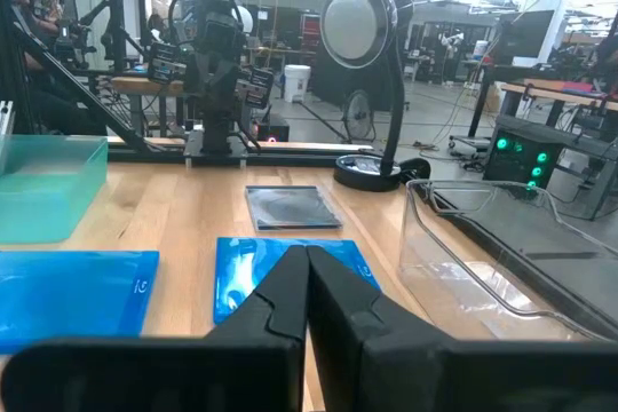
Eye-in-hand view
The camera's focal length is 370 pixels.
(1) For a student exercise: find the displacement, in the gripper frame, from the fingertips to the blue case seen at (x=39, y=295). (Unit: millimetres) Roughly is fine.
Solution: left 223, then down 143, then forward 190
